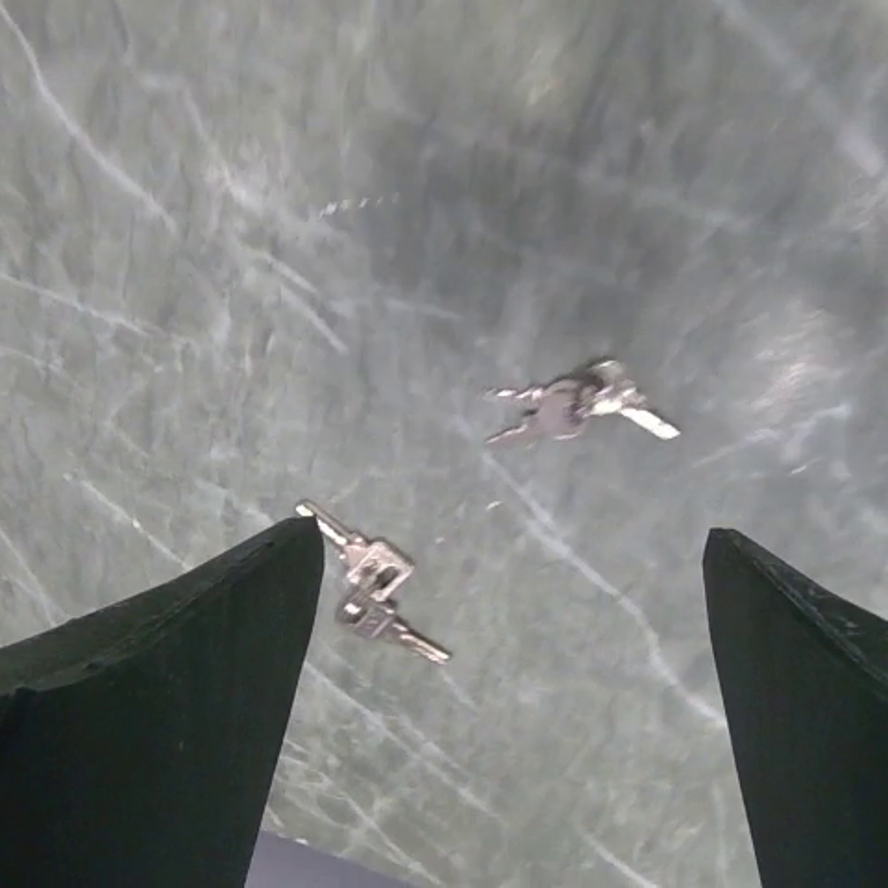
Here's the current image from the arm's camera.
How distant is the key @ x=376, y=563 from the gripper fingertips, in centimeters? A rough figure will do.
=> The separation between the fingertips and the key @ x=376, y=563 measures 12 cm.
